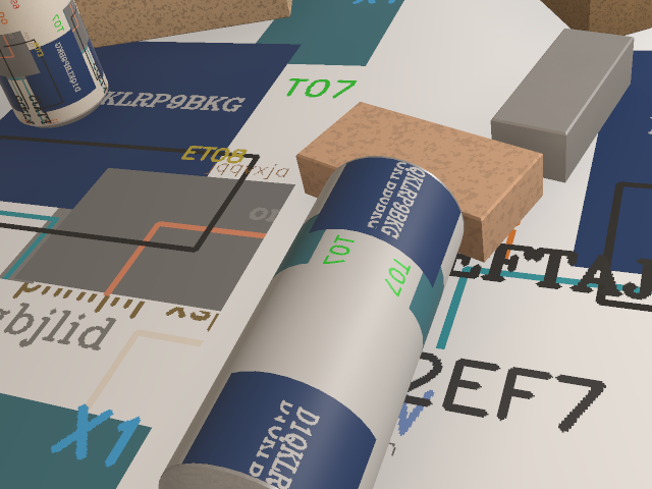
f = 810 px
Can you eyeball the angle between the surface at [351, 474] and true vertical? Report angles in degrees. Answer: 21
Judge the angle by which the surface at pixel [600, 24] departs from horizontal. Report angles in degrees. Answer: 90
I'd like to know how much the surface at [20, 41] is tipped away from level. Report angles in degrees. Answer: 90
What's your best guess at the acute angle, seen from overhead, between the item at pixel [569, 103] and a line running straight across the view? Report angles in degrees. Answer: 56
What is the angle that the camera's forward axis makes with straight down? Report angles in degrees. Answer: 49
